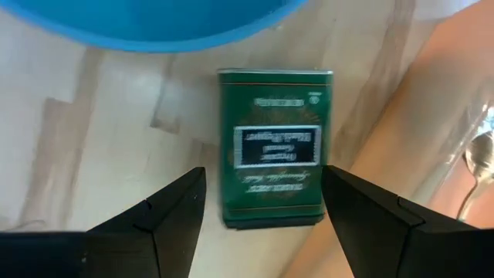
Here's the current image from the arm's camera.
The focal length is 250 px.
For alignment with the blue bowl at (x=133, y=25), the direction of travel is left.
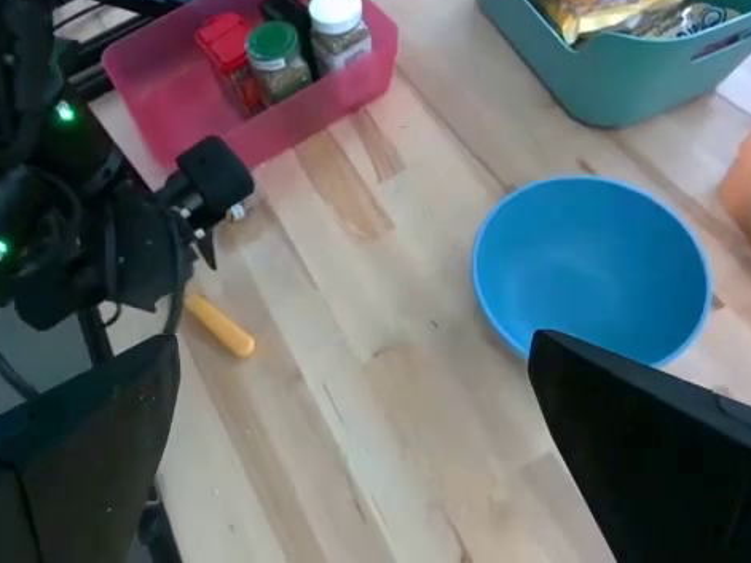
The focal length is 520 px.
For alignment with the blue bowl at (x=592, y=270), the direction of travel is right.
